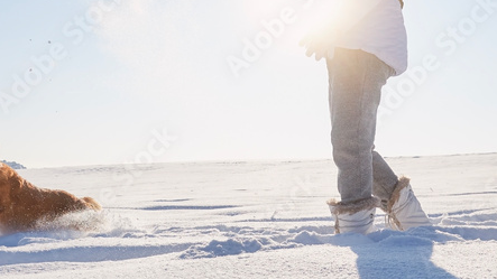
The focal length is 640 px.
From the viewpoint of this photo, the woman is nine feet away.
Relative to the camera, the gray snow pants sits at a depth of nine feet.
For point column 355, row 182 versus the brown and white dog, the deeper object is the brown and white dog.
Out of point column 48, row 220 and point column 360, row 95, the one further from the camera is point column 48, row 220.
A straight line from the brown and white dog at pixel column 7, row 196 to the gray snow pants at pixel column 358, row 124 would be six feet long.
